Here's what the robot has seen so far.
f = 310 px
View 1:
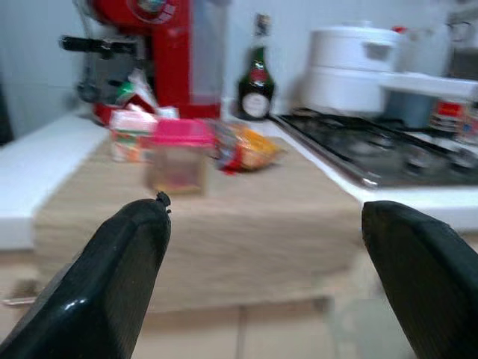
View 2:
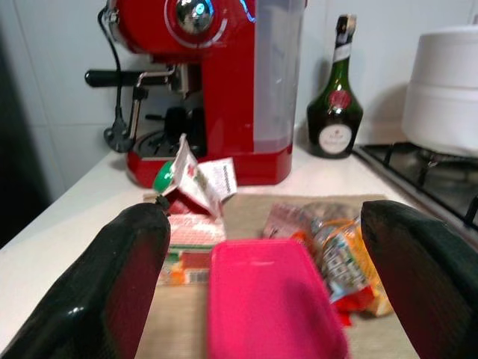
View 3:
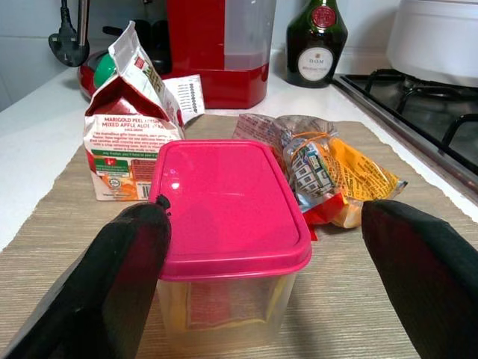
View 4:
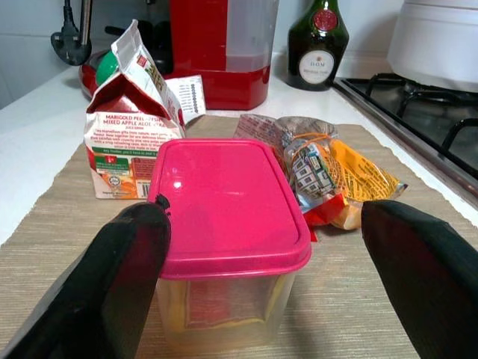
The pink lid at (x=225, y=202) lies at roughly 0.132 meters from the camera.
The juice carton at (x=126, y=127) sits 0.198 meters from the camera.
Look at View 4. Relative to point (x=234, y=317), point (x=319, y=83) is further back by 0.370 meters.
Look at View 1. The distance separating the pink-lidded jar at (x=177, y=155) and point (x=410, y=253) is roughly 0.252 meters.
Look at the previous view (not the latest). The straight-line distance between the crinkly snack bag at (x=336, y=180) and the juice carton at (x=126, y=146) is 0.138 meters.
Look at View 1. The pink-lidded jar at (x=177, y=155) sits 0.299 meters from the camera.
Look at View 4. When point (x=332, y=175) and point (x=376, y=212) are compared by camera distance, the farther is point (x=332, y=175).
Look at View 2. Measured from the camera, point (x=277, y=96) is 0.414 meters away.
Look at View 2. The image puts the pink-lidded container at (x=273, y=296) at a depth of 0.165 meters.
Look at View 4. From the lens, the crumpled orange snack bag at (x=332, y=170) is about 0.191 meters away.
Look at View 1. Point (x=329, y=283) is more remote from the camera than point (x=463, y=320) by 0.295 meters.
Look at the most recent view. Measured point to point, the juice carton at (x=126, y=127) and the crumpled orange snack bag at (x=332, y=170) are 0.135 meters apart.
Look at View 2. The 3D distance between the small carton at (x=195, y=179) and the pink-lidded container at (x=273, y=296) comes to 0.111 meters.
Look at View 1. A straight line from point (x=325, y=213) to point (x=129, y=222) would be 0.276 meters long.
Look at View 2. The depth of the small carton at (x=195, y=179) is 0.239 meters.
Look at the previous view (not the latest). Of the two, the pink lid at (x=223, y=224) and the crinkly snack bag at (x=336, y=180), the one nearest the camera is the pink lid.
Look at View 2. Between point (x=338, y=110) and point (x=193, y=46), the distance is 0.271 meters.
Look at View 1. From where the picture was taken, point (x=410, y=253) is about 0.074 meters away.
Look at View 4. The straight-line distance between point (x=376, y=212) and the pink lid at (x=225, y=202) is 0.063 meters.
